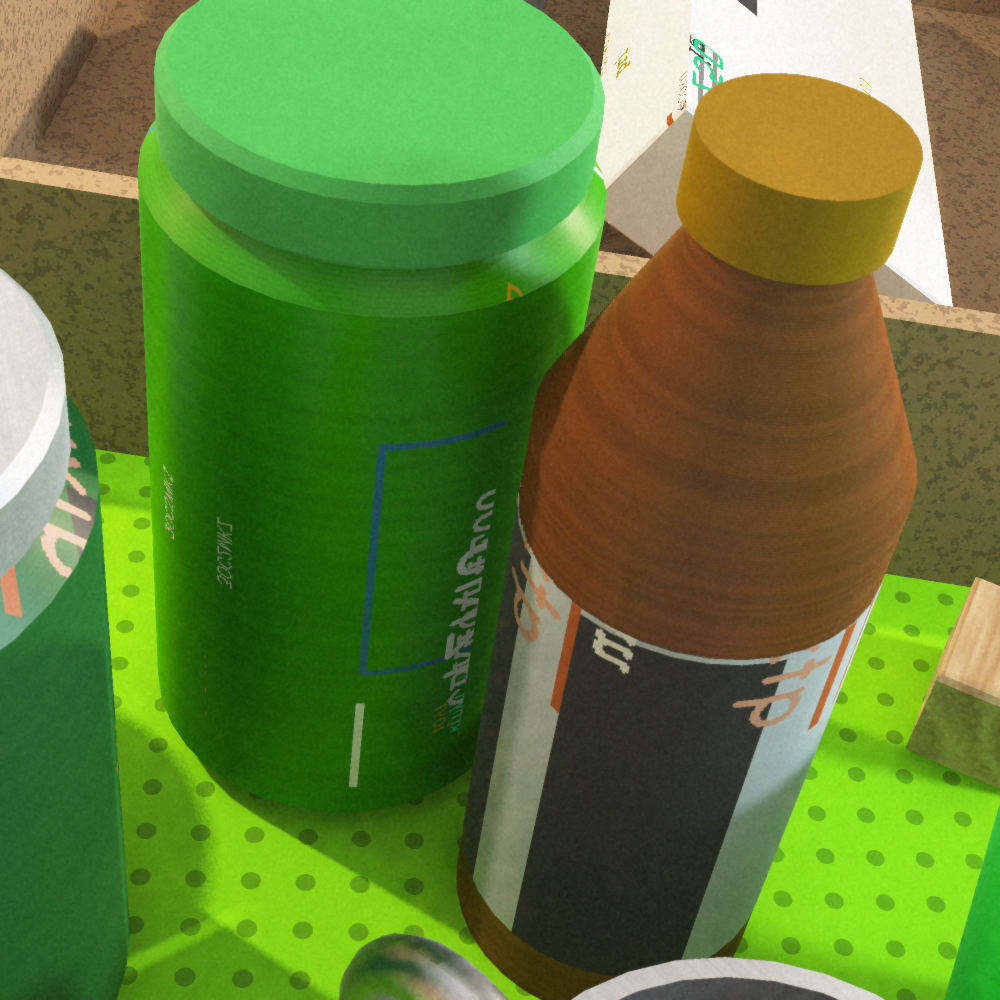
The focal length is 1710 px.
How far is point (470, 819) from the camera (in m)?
0.319
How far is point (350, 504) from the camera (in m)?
0.281
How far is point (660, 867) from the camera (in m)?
0.287
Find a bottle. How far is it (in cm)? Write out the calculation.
Position in the image: (694, 549)
Edge pixels: (516, 509), (884, 574)
Size in pixels = √((884 - 516)² + (574 - 509)²) = 374 px
True size ≈ 5.6 cm
Depth = focal length · true size / size in pixels = 1710 · 5.6 / 374 = 25.6 cm
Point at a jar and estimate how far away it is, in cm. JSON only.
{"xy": [351, 369], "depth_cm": 26.1}
